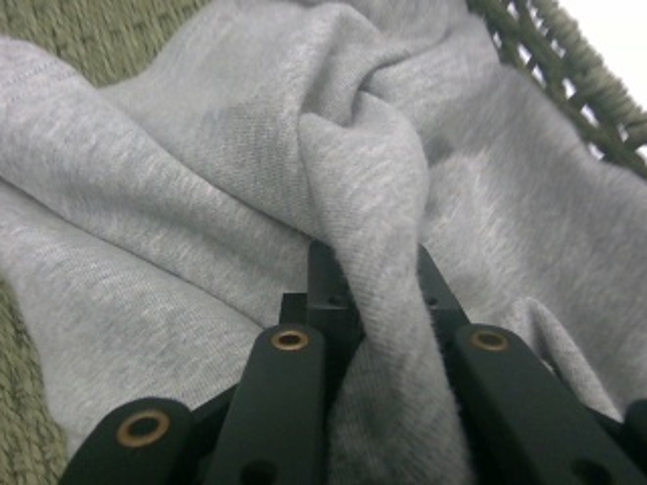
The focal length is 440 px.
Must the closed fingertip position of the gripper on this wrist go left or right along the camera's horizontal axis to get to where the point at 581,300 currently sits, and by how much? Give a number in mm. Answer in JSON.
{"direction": "right", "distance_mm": 57}

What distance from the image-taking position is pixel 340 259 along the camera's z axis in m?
0.09

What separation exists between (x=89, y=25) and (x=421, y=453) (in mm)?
238

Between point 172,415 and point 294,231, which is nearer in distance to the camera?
point 172,415

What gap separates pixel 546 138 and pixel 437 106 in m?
0.04

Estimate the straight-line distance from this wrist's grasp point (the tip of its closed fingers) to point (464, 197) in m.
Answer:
0.05

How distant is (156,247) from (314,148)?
0.06 m

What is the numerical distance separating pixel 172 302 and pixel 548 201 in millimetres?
108

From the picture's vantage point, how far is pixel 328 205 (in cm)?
8.8

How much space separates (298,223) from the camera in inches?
4.07

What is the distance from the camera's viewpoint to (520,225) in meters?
0.13

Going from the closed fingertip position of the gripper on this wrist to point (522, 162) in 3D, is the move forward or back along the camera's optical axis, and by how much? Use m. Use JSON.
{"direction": "forward", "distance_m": 0.022}

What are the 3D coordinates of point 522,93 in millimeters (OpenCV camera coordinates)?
(63, -47, 137)

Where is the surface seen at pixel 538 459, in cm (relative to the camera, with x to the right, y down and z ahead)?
(2.5, 2.5, 5.0)

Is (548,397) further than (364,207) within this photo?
No

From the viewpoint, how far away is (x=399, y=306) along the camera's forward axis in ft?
0.25

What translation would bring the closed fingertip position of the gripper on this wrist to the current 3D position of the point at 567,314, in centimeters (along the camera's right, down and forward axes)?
(5.5, 1.2, 0.3)

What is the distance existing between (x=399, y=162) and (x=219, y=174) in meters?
0.04

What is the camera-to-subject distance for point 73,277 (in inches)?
4.32

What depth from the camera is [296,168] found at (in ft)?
0.31

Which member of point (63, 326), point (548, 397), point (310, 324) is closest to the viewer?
point (548, 397)

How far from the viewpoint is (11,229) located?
0.389 feet

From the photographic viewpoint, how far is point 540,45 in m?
0.14

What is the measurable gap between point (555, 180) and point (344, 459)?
0.317 feet

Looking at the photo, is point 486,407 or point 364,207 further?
point 364,207

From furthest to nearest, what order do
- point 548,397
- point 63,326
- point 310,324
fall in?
point 63,326 > point 310,324 > point 548,397

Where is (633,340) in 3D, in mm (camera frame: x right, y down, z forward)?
(72, 23, 100)
